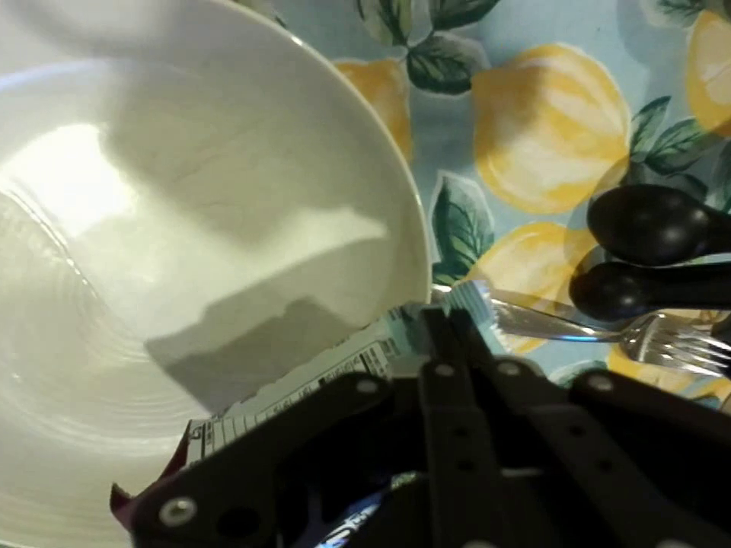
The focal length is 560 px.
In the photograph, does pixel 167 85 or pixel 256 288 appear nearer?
pixel 167 85

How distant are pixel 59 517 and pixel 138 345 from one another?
75 mm

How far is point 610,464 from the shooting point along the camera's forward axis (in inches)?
3.54

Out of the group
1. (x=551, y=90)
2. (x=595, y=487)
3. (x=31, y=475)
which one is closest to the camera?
(x=595, y=487)

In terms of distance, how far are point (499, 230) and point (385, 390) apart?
16.1 cm

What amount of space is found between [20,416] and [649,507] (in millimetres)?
217

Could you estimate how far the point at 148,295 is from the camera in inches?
8.40

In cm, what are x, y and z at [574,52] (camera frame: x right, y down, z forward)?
(8.8, -9.4, 24.0)

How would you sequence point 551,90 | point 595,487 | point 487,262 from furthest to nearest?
point 487,262, point 551,90, point 595,487

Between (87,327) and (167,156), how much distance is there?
73 millimetres

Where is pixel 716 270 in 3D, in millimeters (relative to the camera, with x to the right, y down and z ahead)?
(149, -1, 243)

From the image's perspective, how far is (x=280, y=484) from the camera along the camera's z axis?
93mm

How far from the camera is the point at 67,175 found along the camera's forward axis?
18.8 centimetres

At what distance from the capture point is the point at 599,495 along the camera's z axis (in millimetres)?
82

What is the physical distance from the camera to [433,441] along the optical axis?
0.095 meters

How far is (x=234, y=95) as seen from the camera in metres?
0.193

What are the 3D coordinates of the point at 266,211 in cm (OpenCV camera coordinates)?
(-3.9, -2.4, 21.5)

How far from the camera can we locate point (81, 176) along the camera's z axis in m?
0.190

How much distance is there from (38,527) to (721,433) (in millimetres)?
230

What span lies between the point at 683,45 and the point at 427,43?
4.87 inches

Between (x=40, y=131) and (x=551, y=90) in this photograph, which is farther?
(x=551, y=90)

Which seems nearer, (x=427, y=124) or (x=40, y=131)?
(x=40, y=131)

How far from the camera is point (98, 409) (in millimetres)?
223
